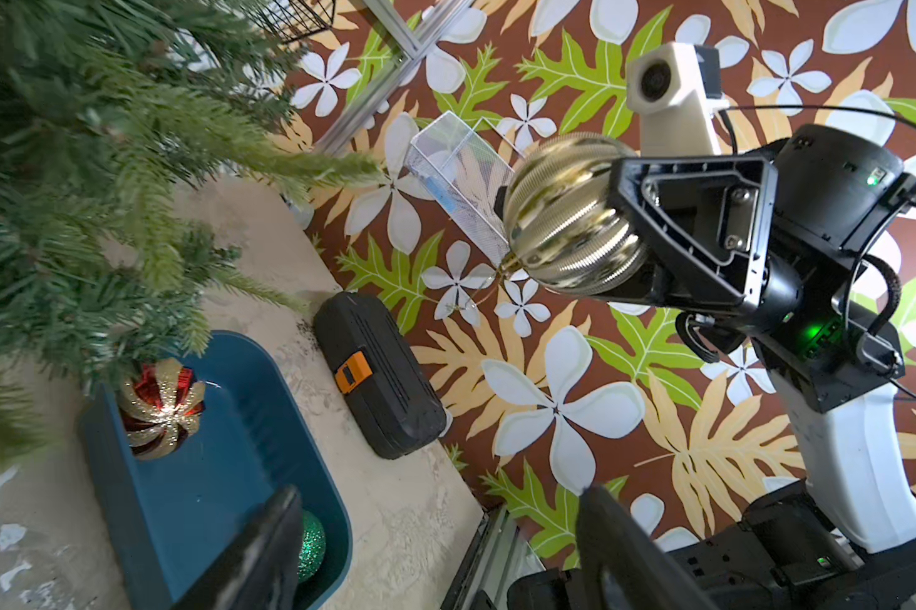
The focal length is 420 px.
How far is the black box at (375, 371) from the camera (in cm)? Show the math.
True span ≈ 24.2 cm
Opposite edges: (333, 296), (419, 448)
Apparent span = √((419 − 333)² + (448 − 296)²) = 175 px
Distance from the camera = focal length × true span ÷ apparent span = 420 × 24.2 ÷ 175 = 58.1 cm
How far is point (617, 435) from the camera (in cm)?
69.6
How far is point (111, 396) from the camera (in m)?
0.30
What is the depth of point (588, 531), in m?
0.09
